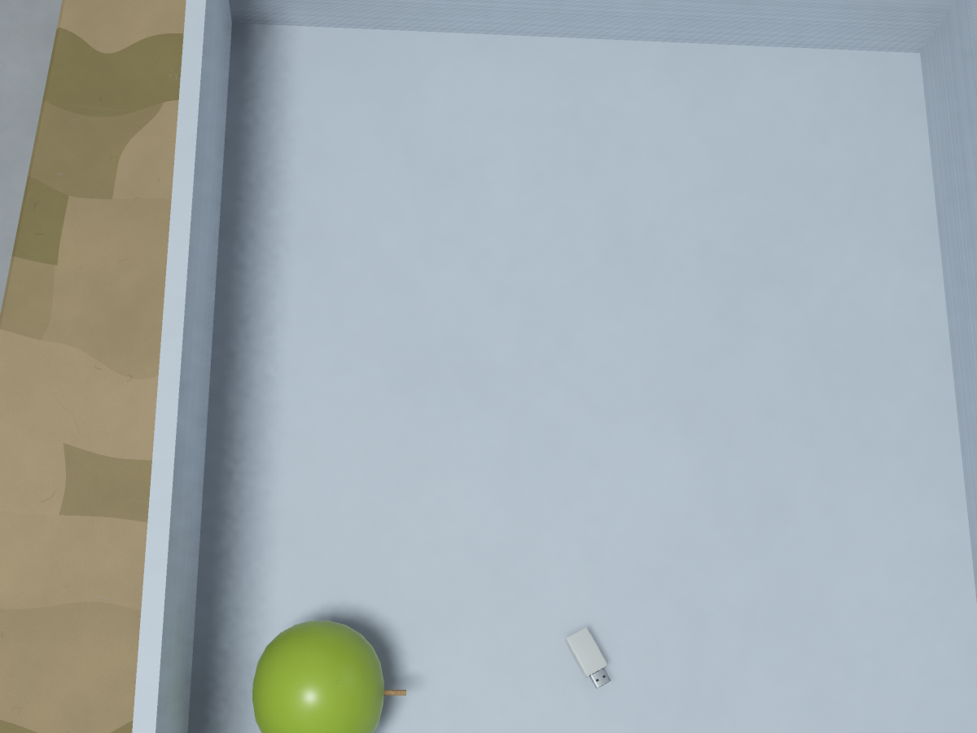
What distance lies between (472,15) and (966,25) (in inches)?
10.16

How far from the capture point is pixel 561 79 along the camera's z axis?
0.846 meters

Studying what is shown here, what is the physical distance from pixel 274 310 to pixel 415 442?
99 millimetres

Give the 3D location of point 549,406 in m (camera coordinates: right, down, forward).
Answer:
(0.031, 0.020, 0.784)

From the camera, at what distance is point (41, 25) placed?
171.4 cm

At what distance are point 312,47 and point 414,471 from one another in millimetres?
243

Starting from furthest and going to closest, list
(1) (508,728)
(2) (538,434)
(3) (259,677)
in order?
(2) (538,434)
(1) (508,728)
(3) (259,677)

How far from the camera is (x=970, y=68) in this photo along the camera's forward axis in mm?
795

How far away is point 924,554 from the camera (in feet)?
2.541

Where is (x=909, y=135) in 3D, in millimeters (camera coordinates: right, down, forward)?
(231, -127, 852)

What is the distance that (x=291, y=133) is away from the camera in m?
0.822

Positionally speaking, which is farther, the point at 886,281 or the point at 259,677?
the point at 886,281

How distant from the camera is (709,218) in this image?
82.6cm

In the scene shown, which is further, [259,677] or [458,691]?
[458,691]

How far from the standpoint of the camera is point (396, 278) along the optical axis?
80.0 centimetres

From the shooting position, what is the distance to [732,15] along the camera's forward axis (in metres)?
0.834

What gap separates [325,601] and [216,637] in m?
0.053

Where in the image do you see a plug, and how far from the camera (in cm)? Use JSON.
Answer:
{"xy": [589, 657], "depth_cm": 73.6}
